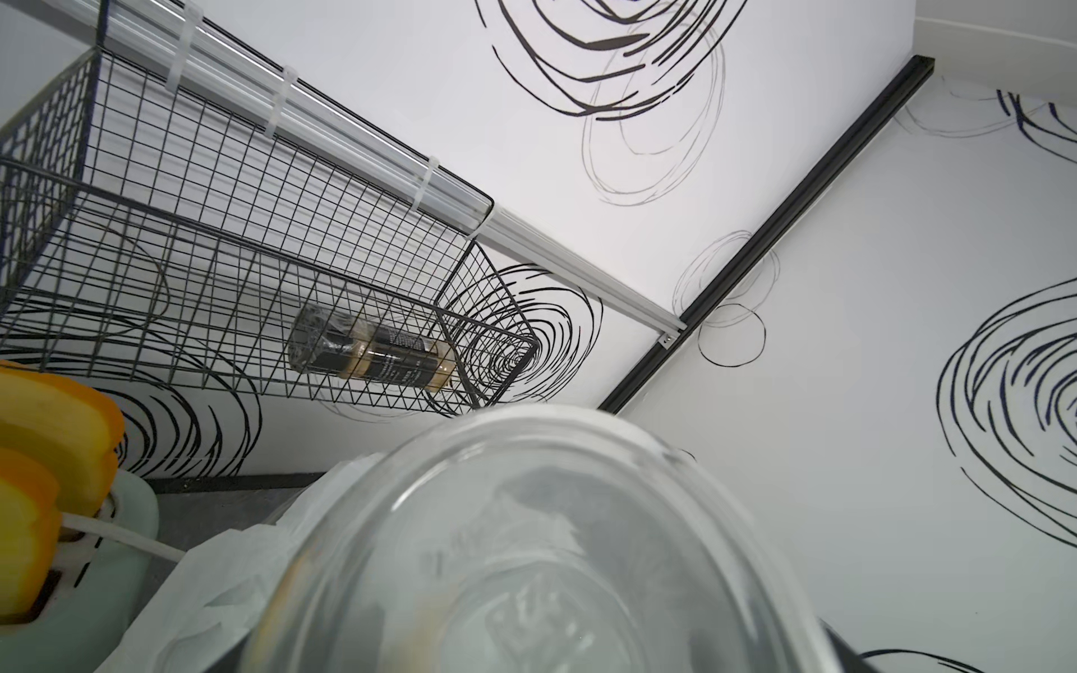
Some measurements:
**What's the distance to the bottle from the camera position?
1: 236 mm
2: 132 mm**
1

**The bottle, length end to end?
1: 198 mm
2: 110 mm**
2

